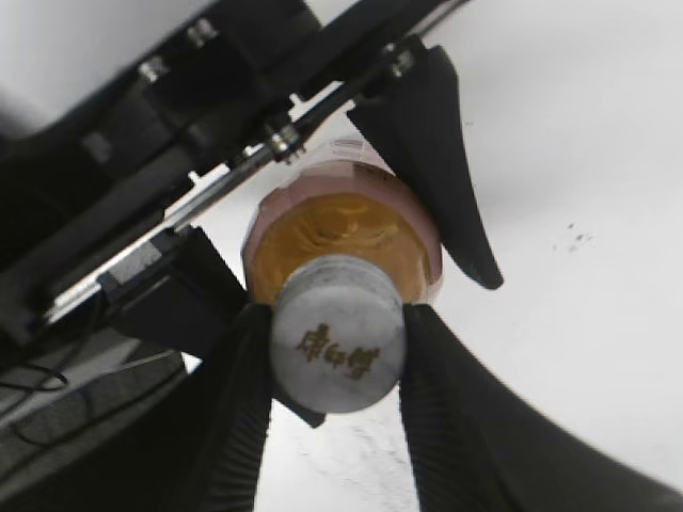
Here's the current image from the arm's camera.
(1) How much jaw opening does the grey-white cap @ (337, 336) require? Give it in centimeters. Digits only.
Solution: 2.8
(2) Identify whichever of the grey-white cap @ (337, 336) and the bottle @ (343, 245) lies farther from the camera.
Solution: bottle
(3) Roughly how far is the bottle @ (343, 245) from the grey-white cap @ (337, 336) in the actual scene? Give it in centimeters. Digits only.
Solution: 3.7
